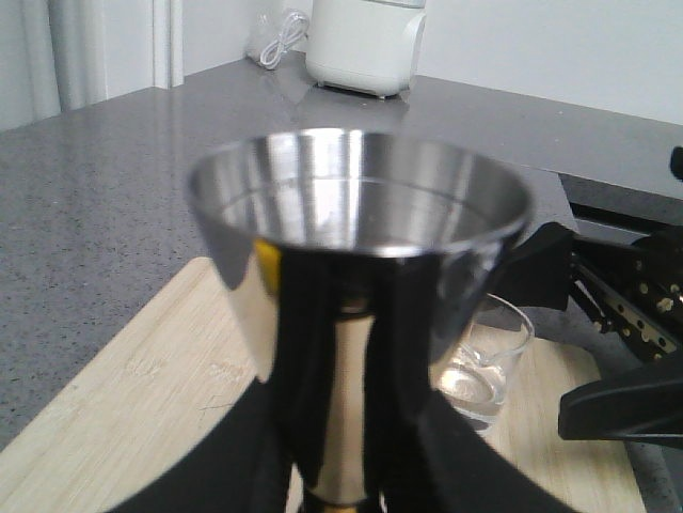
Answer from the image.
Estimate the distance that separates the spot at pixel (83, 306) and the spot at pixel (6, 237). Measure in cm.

11.2 cm

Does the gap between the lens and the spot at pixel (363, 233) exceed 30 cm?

no

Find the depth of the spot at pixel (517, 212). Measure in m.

0.084 m

